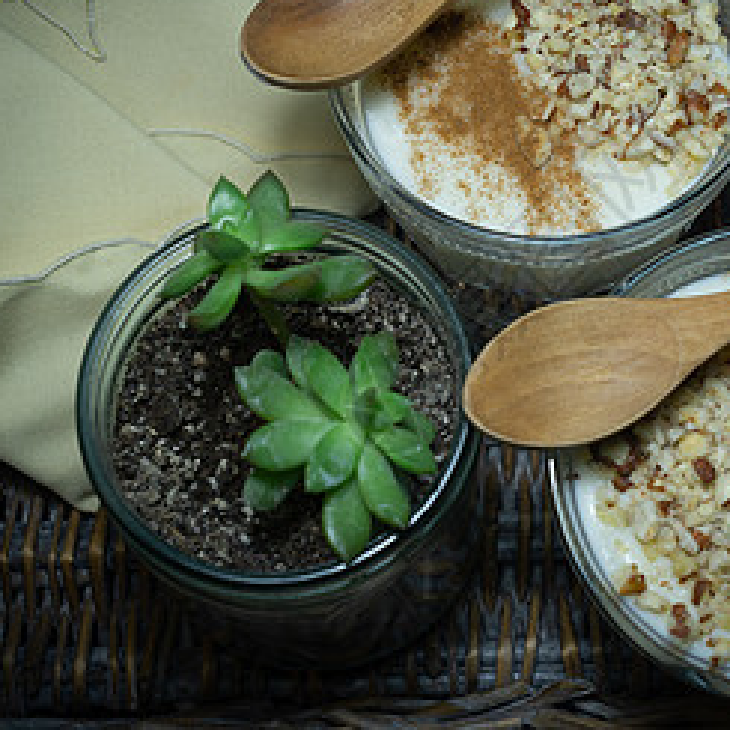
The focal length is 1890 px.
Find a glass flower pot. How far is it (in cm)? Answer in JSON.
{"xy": [317, 591], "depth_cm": 35.3}
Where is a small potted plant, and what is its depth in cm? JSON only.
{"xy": [287, 430], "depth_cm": 34.4}
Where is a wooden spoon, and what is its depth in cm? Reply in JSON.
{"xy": [674, 338], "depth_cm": 38.7}
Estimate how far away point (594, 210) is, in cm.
41.4
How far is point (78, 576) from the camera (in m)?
0.427
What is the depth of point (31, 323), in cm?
40.6
